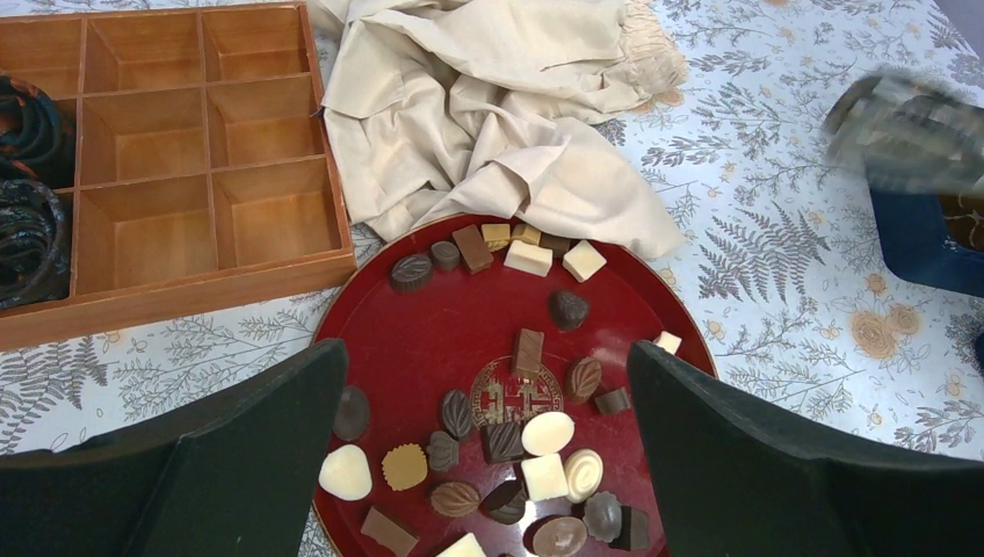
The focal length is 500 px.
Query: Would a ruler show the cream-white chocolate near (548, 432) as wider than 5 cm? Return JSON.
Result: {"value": false}
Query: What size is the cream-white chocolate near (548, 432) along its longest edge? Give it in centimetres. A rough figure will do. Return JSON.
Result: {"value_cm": 4}
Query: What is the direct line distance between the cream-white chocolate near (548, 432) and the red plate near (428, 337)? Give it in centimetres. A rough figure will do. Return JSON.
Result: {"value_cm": 11}
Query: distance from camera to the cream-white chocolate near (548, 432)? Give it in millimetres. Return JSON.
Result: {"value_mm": 345}
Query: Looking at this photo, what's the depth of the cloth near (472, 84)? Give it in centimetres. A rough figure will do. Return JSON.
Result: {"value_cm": 43}
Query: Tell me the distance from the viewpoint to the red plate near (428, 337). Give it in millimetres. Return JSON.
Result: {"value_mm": 375}
